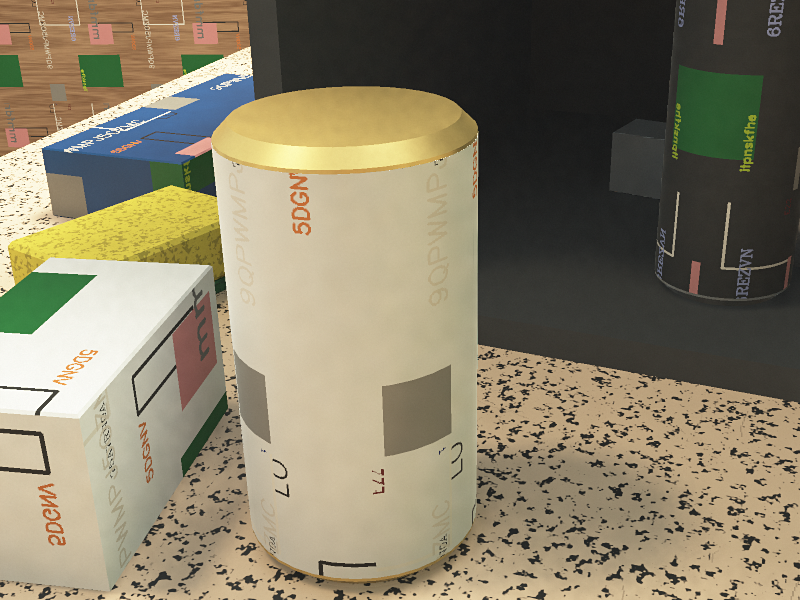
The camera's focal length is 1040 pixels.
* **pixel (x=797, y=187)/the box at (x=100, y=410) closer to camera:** box at (x=100, y=410)
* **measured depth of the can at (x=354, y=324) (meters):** 0.246
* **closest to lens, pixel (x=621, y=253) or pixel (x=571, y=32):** pixel (x=621, y=253)
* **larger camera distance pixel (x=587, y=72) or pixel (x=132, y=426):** pixel (x=587, y=72)
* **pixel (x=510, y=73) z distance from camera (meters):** 0.641
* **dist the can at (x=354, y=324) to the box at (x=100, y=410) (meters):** 0.075
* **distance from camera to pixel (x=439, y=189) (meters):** 0.241
